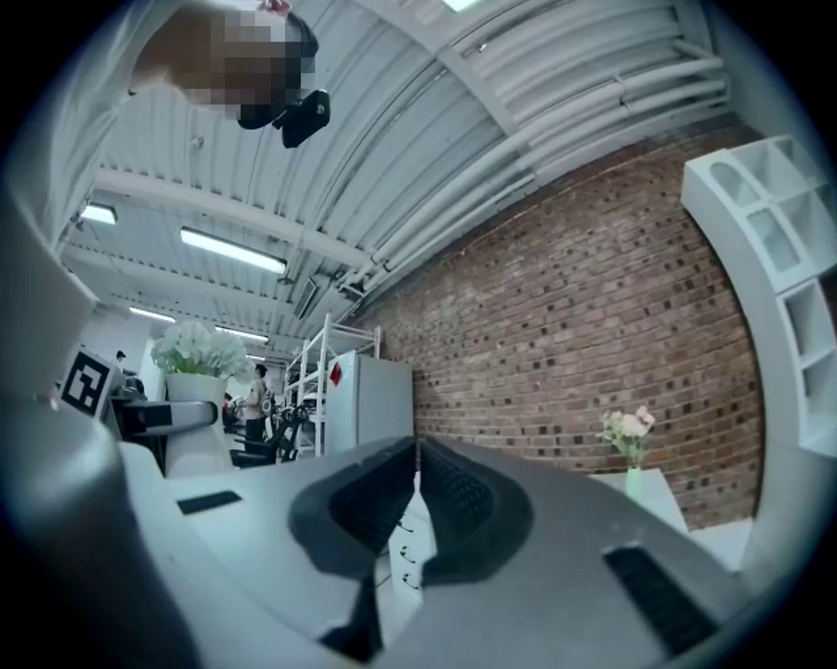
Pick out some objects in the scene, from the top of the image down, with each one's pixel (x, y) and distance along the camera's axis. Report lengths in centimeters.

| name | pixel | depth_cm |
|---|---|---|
| white metal rack | [334, 340] | 207.7 |
| white refrigerator | [368, 399] | 128.0 |

